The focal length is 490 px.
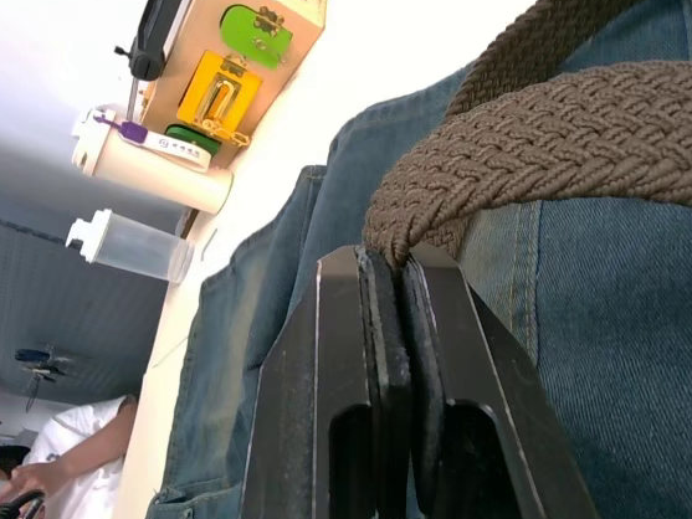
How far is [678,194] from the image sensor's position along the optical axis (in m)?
0.07

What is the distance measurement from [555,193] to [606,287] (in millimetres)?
79

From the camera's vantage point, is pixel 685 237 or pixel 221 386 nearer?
pixel 685 237

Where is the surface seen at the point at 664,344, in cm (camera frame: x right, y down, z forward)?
(8.0, 2.1, 11.7)

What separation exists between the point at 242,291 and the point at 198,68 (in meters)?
0.28

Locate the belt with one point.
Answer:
[554,123]

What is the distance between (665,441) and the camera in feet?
0.36

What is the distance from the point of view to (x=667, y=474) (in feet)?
0.35

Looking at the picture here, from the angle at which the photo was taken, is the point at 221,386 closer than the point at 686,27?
No

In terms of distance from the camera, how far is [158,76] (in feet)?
1.84

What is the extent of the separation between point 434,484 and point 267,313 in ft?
0.96

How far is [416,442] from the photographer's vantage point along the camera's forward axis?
0.06m

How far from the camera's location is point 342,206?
29.7 centimetres

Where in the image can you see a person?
[34, 471]

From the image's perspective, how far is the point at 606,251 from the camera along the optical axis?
138mm

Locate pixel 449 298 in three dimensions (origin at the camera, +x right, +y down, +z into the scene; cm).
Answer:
(1.5, 0.5, 6.8)

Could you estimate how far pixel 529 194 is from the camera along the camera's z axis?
0.237 feet

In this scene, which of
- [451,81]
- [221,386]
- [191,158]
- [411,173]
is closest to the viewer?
[411,173]

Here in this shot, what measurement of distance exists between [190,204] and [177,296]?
0.17 m
